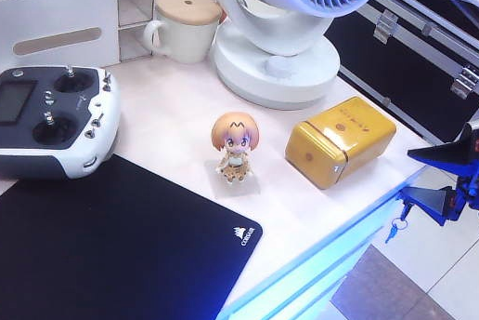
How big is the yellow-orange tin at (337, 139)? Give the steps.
True size: about 14.4 cm
Edge pixels: (295, 167), (380, 113)
Apparent size = sqrt((380 - 295)^2 + (167 - 113)^2) = 101 px
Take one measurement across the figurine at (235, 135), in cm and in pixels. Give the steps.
True size: about 7.9 cm
Edge pixels: (235, 112), (235, 178)
Apparent size = 178 - 112 = 66 px
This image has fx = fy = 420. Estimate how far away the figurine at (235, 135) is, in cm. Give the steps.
Depth = focal length * true size / apparent size = 420 * 7.9 / 66 = 50.3 cm
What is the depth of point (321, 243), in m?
0.523
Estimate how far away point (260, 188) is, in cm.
54.8
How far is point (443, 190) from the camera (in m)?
0.644
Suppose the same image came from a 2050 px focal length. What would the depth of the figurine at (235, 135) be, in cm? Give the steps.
Depth = focal length * true size / apparent size = 2050 * 7.9 / 66 = 245.4 cm
